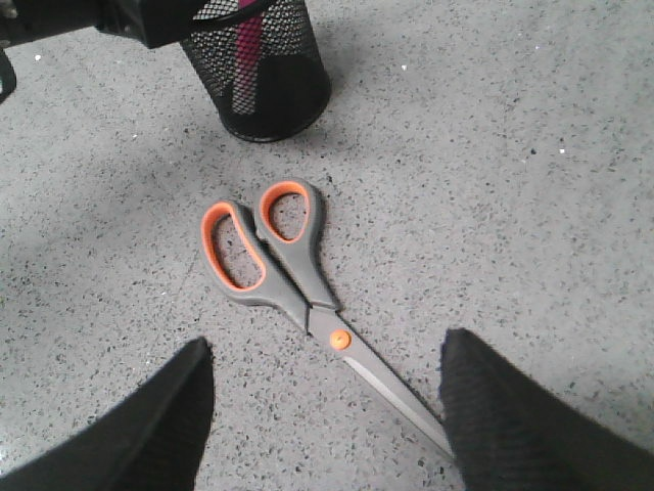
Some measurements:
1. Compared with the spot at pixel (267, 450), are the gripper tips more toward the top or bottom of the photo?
The gripper tips are nearer the top of the photo than the spot at pixel (267, 450).
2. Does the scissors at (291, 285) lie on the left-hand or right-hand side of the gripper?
Going by the photo, left.
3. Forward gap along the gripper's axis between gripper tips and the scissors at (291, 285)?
About 5.7 in.
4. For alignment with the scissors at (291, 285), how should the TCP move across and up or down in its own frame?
Go 0.8 in to the left and 2.0 in down.
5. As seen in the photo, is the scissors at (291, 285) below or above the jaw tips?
In the photo, the scissors at (291, 285) is above the jaw tips.
